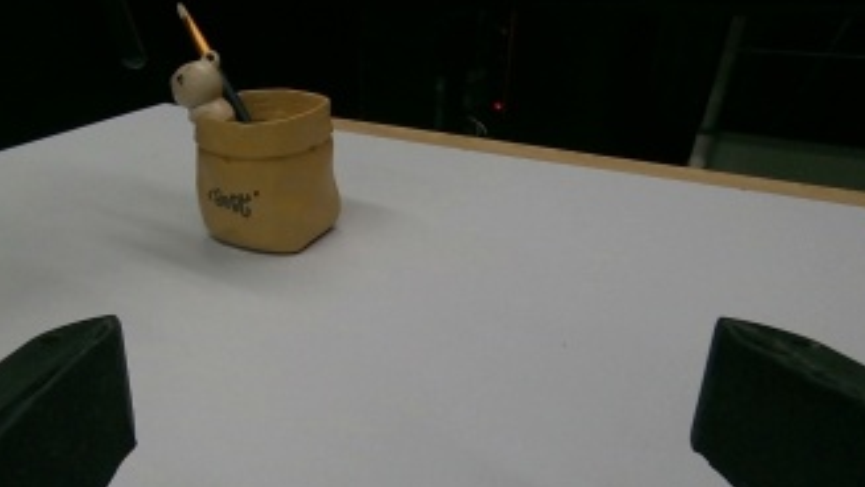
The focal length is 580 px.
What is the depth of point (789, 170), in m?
1.406
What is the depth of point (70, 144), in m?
0.558
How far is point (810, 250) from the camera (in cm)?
29.8
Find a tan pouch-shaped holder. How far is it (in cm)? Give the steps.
Location: (268, 197)
Opposite edges: (197, 172), (331, 172)
Span in pixels = 331 - 197 = 134 px
Real span: about 7.6 cm
Depth = focal length * real span / span in pixels = 580 * 7.6 / 134 = 32.9 cm
